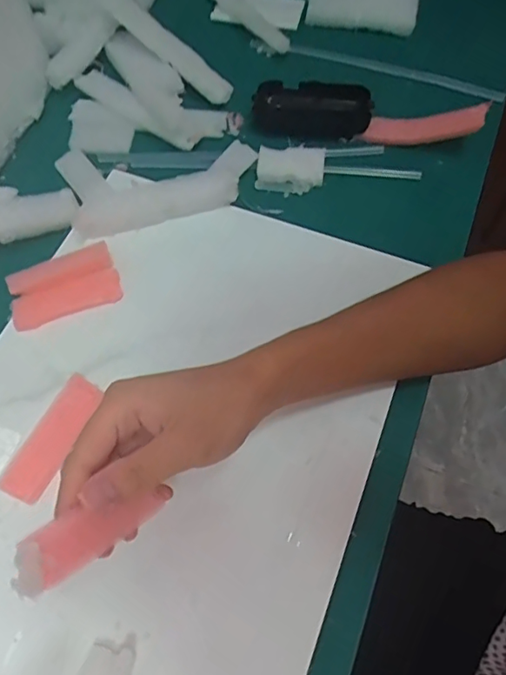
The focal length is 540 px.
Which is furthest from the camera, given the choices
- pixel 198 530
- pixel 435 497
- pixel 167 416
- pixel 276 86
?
pixel 435 497

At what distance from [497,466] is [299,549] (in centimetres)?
93.3

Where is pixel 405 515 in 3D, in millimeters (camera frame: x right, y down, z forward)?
(160, 186, 561)

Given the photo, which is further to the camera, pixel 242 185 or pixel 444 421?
pixel 444 421

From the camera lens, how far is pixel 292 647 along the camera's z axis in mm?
332

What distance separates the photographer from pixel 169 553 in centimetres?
35.1

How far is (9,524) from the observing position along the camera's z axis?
356mm

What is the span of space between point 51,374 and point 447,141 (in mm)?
399

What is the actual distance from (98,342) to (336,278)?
0.201 metres

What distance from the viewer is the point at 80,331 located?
0.421 metres

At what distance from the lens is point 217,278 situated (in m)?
0.454

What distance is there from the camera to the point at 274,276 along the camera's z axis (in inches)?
17.84

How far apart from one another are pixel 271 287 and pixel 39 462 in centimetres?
22.3

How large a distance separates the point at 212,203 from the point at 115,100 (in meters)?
0.171

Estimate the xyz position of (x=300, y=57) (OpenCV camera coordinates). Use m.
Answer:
(0.051, -0.301, 0.576)

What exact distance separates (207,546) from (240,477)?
0.050m

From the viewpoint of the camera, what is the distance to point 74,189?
48.2 cm

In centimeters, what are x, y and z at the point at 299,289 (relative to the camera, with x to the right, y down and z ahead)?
(3.9, -4.1, 45.3)

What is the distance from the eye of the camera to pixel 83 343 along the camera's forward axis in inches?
16.47

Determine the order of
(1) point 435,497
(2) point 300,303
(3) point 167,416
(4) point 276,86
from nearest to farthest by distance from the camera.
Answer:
(3) point 167,416, (2) point 300,303, (4) point 276,86, (1) point 435,497

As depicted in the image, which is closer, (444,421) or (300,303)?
(300,303)

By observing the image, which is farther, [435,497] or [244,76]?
[435,497]

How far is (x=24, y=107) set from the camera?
52.2 centimetres
